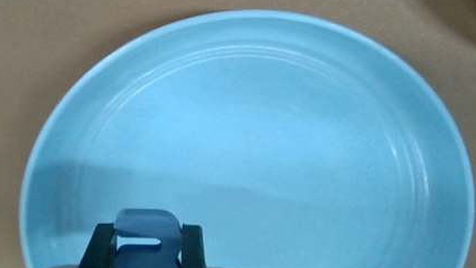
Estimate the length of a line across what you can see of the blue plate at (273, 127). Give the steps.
Physical span ≈ 18.2 cm
Edge pixels: (47, 122), (473, 209)
Span in pixels = √((473 − 47)² + (209 − 122)²) = 435 px
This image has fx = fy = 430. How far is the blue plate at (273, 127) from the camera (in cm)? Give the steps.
Depth = focal length × physical span / span in pixels = 430 × 18.2 / 435 = 18.0 cm
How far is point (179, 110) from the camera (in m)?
0.20
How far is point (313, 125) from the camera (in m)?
0.20
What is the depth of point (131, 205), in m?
0.21
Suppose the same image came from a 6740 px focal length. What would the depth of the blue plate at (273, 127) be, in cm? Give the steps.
Depth = focal length × physical span / span in pixels = 6740 × 18.2 / 435 = 282.0 cm
